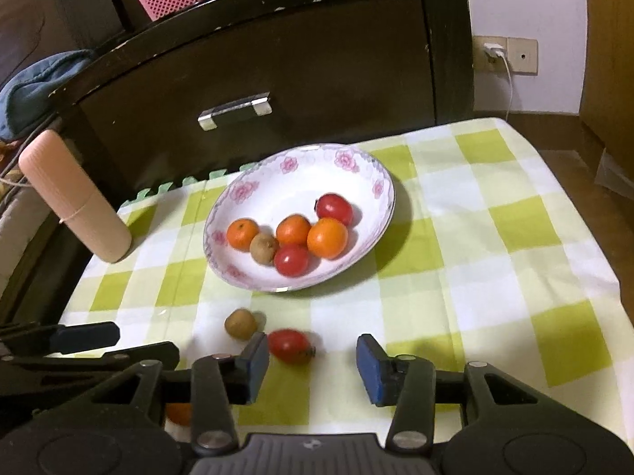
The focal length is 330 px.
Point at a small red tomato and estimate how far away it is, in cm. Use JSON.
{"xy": [331, 205], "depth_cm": 28.3}
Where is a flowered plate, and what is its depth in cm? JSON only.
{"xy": [287, 183], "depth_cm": 35.3}
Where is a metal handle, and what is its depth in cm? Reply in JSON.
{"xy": [237, 110], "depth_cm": 33.9}
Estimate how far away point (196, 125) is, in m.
0.37
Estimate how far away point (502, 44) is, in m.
0.53
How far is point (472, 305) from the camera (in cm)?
22.6
